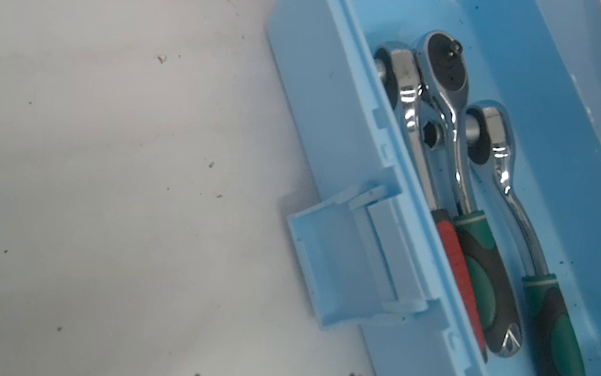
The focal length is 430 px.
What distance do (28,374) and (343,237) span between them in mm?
123

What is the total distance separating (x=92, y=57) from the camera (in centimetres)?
18.4

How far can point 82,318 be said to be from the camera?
16.2cm

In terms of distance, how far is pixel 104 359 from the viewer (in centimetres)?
16.2

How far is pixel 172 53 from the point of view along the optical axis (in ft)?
0.65

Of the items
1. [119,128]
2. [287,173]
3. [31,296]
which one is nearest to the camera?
[31,296]

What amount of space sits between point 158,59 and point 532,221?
0.22m

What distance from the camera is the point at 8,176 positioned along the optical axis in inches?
6.36

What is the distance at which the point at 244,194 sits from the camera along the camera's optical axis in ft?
0.65

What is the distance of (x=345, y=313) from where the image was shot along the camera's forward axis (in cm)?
18.4

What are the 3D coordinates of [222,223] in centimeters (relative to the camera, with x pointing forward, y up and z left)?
(19.0, -1.4, 3.5)

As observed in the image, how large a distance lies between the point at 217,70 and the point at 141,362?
0.12m

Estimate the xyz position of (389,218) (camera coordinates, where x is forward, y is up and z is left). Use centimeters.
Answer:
(14.4, -0.9, -2.8)

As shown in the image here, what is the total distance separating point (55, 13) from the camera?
18.2 centimetres

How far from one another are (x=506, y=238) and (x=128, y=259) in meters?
0.20

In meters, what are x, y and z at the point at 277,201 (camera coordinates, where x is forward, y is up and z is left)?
(0.203, -0.005, 0.011)

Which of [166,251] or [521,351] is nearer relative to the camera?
[166,251]

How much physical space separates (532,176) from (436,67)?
3.86 inches

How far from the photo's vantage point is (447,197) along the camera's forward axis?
23.9 centimetres

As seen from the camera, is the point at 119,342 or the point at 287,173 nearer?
the point at 119,342

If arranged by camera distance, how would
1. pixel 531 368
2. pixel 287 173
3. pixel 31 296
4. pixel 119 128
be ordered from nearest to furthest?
pixel 31 296 < pixel 119 128 < pixel 287 173 < pixel 531 368

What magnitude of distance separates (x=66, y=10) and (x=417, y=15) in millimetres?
193

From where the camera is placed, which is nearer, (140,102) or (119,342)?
(119,342)
